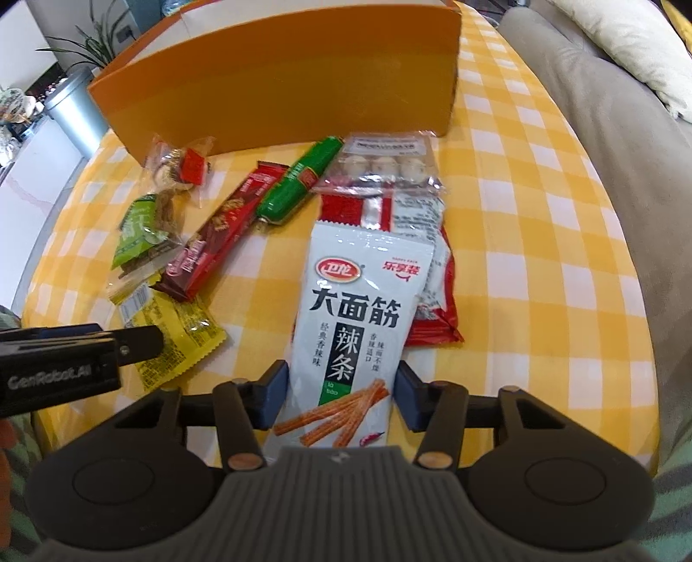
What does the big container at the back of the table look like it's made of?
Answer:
It looks like it is made of cardboard.
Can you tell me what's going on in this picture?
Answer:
A black gripper is at a white snack packet with Chinese writing, on a table with a yellow and white checked cloth, other packaged snacks and an orange box.
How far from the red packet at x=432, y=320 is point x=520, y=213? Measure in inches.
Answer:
4.3 inches
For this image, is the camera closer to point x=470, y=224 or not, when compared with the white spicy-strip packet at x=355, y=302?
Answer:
No
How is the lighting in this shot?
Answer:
Bright and fairly even
